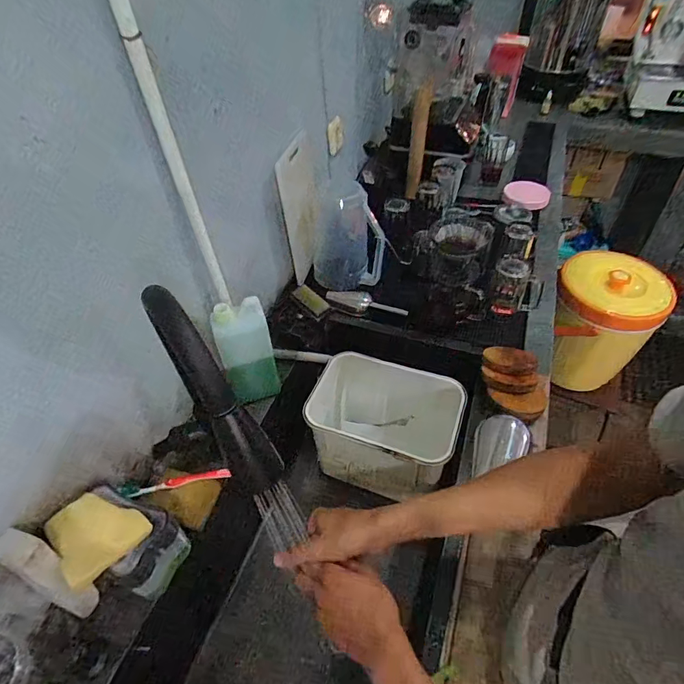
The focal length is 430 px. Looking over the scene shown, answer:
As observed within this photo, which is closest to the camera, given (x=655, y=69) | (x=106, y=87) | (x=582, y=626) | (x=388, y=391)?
(x=582, y=626)

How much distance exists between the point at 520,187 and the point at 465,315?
56.4 centimetres

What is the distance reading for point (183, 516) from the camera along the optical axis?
2.071 ft

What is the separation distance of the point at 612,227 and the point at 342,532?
6.295 ft

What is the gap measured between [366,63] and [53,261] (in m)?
1.043

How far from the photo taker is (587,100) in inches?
64.60

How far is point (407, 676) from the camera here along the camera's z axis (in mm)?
422

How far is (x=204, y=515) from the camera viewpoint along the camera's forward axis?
0.641 metres

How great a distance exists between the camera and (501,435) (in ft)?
2.316

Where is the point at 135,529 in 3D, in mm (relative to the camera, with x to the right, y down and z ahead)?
(-255, 232, 533)

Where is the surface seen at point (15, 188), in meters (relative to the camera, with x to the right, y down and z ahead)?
(-0.314, -0.148, 0.415)

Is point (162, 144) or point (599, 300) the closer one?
point (162, 144)

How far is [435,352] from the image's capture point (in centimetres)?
85.6

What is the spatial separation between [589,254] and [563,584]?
3.503ft

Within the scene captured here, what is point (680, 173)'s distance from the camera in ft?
5.187

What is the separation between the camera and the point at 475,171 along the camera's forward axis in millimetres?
1274

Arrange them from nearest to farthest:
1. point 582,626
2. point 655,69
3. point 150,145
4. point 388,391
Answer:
point 582,626, point 150,145, point 388,391, point 655,69

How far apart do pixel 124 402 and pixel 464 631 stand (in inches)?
21.55

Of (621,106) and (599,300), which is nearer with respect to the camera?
(599,300)

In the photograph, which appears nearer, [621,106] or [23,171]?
[23,171]

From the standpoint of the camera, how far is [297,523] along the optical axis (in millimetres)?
537

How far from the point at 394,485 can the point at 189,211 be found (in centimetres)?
60.3

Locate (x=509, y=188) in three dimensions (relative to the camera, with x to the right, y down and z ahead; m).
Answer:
(0.473, -0.433, 1.214)
